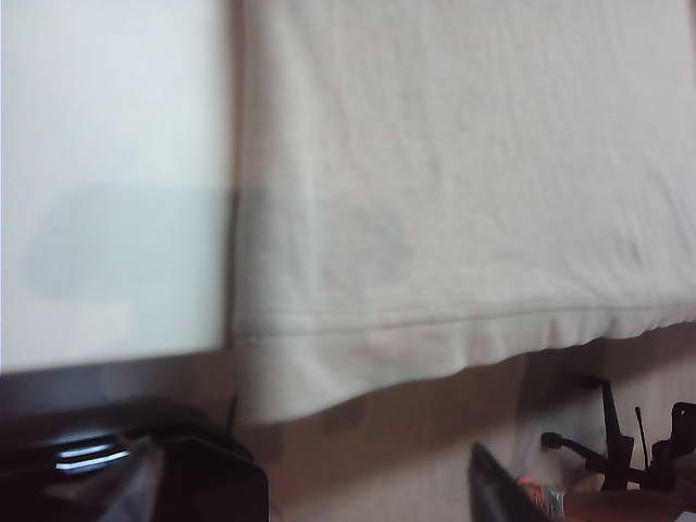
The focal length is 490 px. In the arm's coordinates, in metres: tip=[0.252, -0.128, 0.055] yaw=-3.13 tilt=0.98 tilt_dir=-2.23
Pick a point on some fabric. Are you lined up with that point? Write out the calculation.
Fabric: pixel (468, 179)
Where the gripper would land if lowered straight down: (227, 439)
Offset right in the picture ≈ 0.093 m
Offset up in the picture ≈ 0.089 m
Picture right, in the arm's axes = (cos(yaw), sin(yaw)) = (cos(-3.13), sin(-3.13)) = (-1.000, -0.012)
Picture up, in the arm's axes = (-sin(yaw), cos(yaw)) = (0.012, -1.000)
Move = offset right × picture right + offset up × picture up = 0.093 × (-1.000, -0.012) + 0.089 × (0.012, -1.000) = (-0.092, -0.090) m
Target = tip + move = (0.252, -0.128) + (-0.092, -0.090) = (0.160, -0.218) m
Length of the move = √((-0.092)² + (-0.090)²) = 0.129 m
Lined up (within 0.02 m)? 0.129 ≥ 0.02, so no
